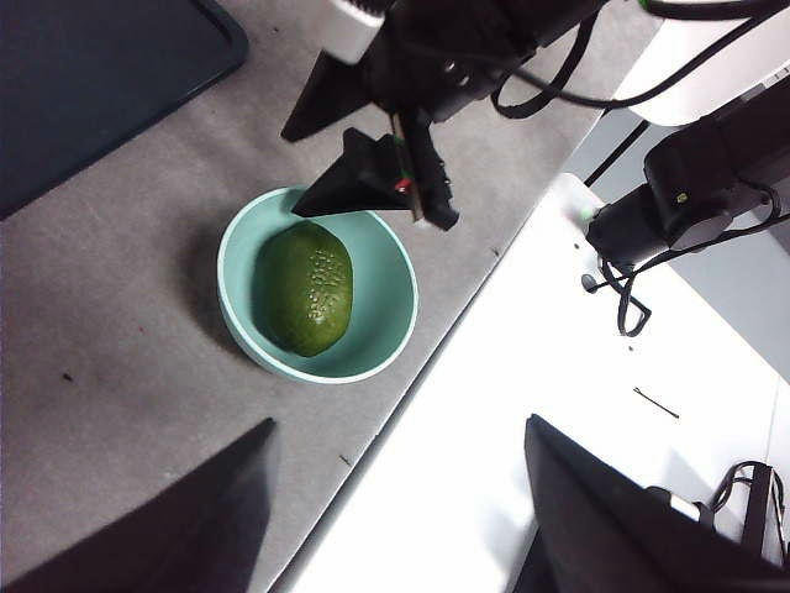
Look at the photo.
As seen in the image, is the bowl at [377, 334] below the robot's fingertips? No.
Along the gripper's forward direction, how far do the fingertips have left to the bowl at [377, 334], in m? Along the gripper's pointing direction, the bowl at [377, 334] lies ahead of the fingertips by 0.212 m.
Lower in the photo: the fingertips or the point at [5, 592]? The point at [5, 592] is lower in the photo.
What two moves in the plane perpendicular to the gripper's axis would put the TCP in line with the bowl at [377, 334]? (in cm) To center the bowl at [377, 334] on the tool axis, the gripper moves 1.8 cm left and 7.2 cm down.
